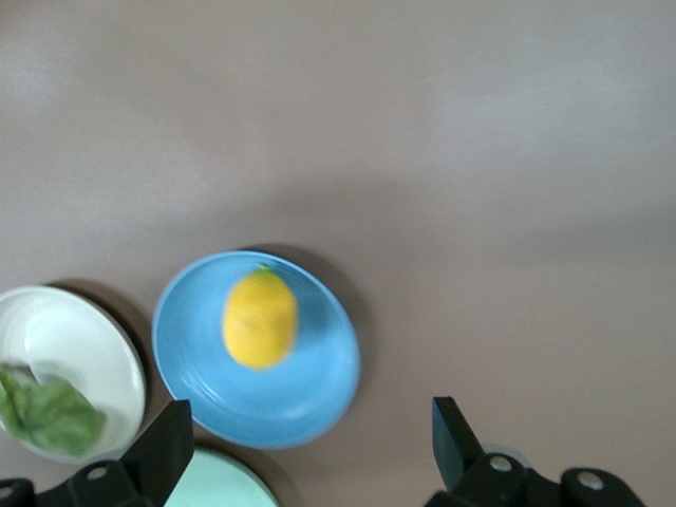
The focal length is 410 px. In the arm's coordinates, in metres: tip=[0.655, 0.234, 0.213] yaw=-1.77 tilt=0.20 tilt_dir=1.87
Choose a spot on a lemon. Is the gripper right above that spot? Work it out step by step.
Lemon: at (261, 306)
Spot straight below the gripper: (369, 269)
Error right in the picture ≈ -0.081 m
Error up in the picture ≈ -0.017 m
Picture right, in the arm's axes = (cos(yaw), sin(yaw)) = (cos(-1.77), sin(-1.77)) = (-0.198, -0.980)
Picture up, in the arm's axes = (-sin(yaw), cos(yaw)) = (0.980, -0.198)
Move = error right · picture right + error up · picture up = -0.081 · (-0.198, -0.980) + (-0.017) · (0.980, -0.198) = (-0.001, 0.083) m
Goal = tip + move = (0.655, 0.234) + (-0.001, 0.083) = (0.654, 0.317) m
Distance to move = √((-0.001)² + 0.083²) = 0.083 m
Lined up (within 0.02 m)? 0.083 ≥ 0.02, so no
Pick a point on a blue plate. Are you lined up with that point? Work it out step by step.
Blue plate: at (282, 406)
Spot straight below the gripper: (369, 269)
Error right in the picture ≈ -0.087 m
Error up in the picture ≈ -0.142 m
Picture right, in the arm's axes = (cos(yaw), sin(yaw)) = (cos(-1.77), sin(-1.77)) = (-0.198, -0.980)
Picture up, in the arm's axes = (-sin(yaw), cos(yaw)) = (0.980, -0.198)
Move = error right · picture right + error up · picture up = -0.087 · (-0.198, -0.980) + (-0.142) · (0.980, -0.198) = (-0.122, 0.113) m
Goal = tip + move = (0.655, 0.234) + (-0.122, 0.113) = (0.533, 0.347) m
Distance to move = √((-0.122)² + 0.113²) = 0.166 m
Lined up (within 0.02 m)? 0.166 ≥ 0.02, so no
